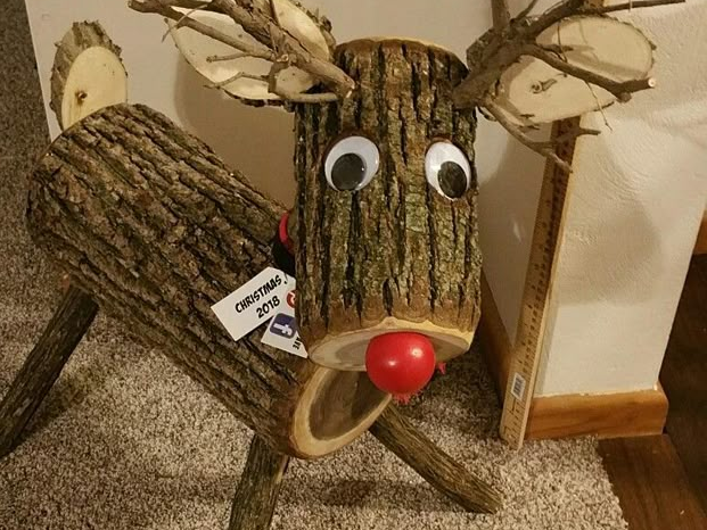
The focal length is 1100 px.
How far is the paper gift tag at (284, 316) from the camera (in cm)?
96.7
